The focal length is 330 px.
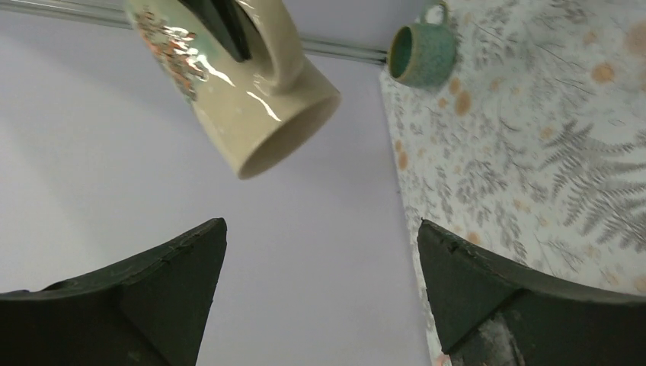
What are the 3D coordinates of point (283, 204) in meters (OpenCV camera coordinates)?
(-0.082, 0.036, 0.648)

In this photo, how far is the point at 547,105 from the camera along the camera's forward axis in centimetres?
39.2

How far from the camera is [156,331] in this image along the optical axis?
0.089 m

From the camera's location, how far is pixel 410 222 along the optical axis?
679mm

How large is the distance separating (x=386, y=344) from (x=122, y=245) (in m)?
0.498

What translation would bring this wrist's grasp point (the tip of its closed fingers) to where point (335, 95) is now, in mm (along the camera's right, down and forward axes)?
(9, -79, 67)

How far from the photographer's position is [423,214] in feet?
2.085

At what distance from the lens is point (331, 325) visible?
59.1 centimetres

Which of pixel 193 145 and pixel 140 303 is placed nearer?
pixel 140 303

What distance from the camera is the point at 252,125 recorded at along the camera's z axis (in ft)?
0.654

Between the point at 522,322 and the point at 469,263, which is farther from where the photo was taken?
the point at 469,263

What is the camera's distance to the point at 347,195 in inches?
27.29

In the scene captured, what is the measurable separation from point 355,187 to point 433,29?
331 millimetres

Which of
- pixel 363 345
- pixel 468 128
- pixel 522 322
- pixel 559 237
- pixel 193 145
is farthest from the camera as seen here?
pixel 193 145

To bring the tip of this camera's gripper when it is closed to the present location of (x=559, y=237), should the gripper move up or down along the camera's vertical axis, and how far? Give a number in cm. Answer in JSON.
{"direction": "down", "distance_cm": 4.0}

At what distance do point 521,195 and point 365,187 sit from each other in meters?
0.332

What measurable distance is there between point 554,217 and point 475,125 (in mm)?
186

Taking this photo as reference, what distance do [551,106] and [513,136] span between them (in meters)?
0.060

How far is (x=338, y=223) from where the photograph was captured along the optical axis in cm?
66.4

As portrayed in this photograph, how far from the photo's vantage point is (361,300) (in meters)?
0.620

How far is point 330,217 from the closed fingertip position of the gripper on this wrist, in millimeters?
518

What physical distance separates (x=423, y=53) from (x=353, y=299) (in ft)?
1.474

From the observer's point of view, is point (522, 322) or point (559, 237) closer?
point (522, 322)

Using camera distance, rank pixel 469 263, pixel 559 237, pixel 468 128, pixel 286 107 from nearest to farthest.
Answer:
pixel 469 263 < pixel 286 107 < pixel 559 237 < pixel 468 128

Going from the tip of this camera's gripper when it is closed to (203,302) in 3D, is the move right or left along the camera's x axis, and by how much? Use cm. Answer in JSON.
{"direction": "left", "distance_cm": 4.3}

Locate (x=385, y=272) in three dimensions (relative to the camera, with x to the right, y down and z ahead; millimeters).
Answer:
(120, 171, 652)

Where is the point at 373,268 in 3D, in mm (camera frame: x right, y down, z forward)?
(97, 163, 649)
